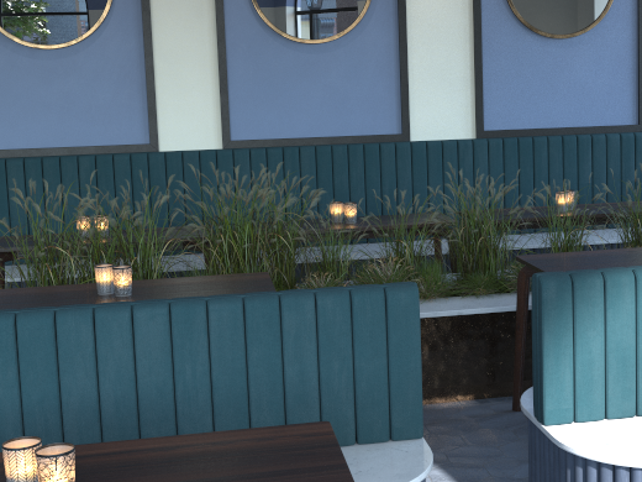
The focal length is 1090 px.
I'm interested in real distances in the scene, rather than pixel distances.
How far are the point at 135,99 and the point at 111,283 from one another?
10.1 ft

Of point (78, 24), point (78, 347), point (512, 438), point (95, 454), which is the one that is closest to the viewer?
point (95, 454)

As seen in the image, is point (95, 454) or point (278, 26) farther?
point (278, 26)

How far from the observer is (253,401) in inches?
135

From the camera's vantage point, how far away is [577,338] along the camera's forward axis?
3.53 metres

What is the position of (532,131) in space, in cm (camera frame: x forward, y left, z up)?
(777, -152, 79)

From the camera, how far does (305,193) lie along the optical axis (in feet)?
24.9

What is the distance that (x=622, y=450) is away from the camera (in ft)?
10.8

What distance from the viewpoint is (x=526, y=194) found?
7.77 m

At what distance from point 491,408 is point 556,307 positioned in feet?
6.10

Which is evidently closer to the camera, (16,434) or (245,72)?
(16,434)

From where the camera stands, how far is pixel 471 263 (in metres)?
5.75

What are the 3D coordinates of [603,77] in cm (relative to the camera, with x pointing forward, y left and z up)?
(779, -205, 119)

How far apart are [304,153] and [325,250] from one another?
6.70 feet

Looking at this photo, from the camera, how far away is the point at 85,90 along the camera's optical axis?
740cm

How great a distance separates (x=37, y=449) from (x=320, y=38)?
5.52 metres

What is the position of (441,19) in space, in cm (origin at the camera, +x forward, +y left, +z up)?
(760, -84, 155)

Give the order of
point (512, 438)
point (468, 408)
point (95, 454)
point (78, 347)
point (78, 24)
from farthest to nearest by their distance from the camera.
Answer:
point (78, 24) > point (468, 408) > point (512, 438) > point (78, 347) > point (95, 454)

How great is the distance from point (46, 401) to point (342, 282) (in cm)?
247

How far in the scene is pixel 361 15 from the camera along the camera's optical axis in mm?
7509

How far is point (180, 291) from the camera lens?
4.61m

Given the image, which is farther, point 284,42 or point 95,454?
point 284,42

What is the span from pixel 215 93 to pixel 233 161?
1.56 ft
